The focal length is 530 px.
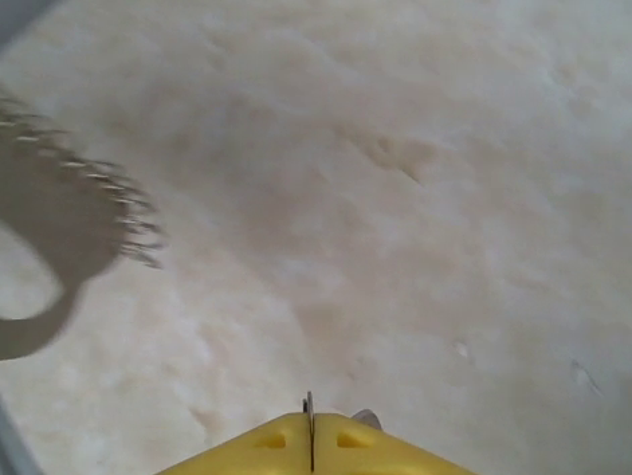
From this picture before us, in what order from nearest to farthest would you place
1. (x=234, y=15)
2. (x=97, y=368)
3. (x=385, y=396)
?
(x=385, y=396) < (x=97, y=368) < (x=234, y=15)

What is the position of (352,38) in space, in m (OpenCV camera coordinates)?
(0.028, -0.151, 0.401)

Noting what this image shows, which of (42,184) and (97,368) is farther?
(97,368)

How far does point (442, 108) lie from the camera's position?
33.6cm

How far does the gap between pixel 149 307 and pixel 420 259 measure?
170mm

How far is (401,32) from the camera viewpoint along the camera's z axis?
15.18 inches

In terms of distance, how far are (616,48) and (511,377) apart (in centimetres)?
21.2

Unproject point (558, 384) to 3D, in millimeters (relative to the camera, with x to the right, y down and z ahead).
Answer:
(107, 65, 231)

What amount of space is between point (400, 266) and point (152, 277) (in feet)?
0.53

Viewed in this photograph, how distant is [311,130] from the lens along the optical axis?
36.4 cm

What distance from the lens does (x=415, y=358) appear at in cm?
25.8

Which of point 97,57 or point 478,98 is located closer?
point 478,98

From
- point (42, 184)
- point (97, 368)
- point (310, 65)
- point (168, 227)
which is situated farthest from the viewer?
point (310, 65)

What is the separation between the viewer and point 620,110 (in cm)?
29.2

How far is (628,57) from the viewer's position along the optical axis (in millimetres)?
309

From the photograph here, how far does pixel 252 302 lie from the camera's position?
1.005ft

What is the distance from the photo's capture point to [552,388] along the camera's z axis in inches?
9.10

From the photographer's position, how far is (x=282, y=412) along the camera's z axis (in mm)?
266

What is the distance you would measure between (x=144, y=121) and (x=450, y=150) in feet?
0.84

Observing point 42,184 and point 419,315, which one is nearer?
point 42,184

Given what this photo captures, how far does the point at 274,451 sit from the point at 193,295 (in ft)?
0.84

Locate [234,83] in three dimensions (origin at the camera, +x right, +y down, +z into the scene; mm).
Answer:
(-65, -123, 421)

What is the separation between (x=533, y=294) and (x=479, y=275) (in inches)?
1.07
